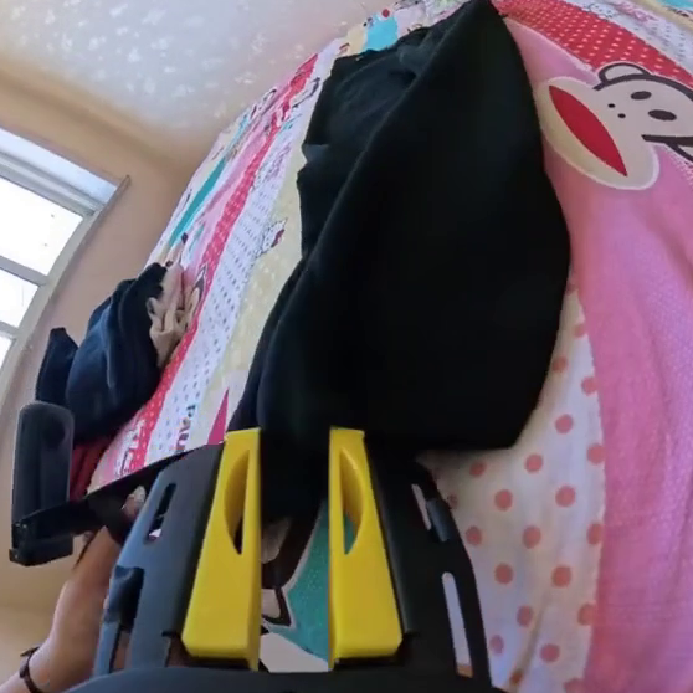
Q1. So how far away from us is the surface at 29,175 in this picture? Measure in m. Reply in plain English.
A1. From the lens, the surface at 29,175 is about 1.187 metres away.

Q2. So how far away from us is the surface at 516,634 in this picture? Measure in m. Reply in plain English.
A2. From the lens, the surface at 516,634 is about 0.089 metres away.

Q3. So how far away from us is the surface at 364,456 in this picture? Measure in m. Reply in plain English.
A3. From the lens, the surface at 364,456 is about 0.099 metres away.

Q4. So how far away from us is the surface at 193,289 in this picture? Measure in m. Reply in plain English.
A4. From the lens, the surface at 193,289 is about 0.540 metres away.

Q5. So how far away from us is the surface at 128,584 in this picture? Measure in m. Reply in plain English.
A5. From the lens, the surface at 128,584 is about 0.052 metres away.

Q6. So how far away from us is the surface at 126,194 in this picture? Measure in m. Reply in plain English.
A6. From the lens, the surface at 126,194 is about 1.390 metres away.

